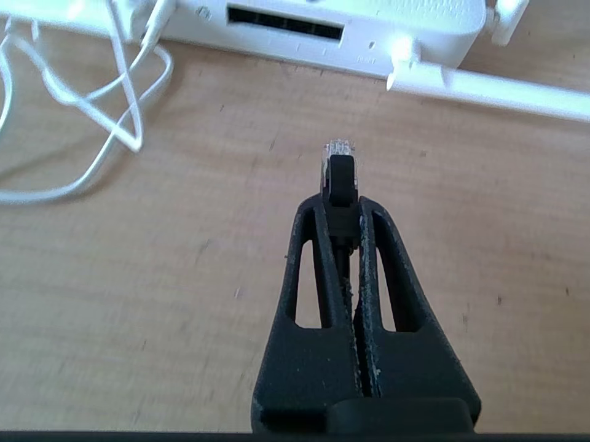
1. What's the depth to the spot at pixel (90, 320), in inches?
5.7 inches from the camera.
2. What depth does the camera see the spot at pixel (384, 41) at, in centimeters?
Maybe 18.5 centimeters.
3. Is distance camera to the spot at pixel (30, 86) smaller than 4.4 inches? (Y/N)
N.
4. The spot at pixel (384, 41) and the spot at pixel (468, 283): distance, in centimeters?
11.6 centimeters or so.
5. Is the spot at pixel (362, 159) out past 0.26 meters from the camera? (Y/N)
N.
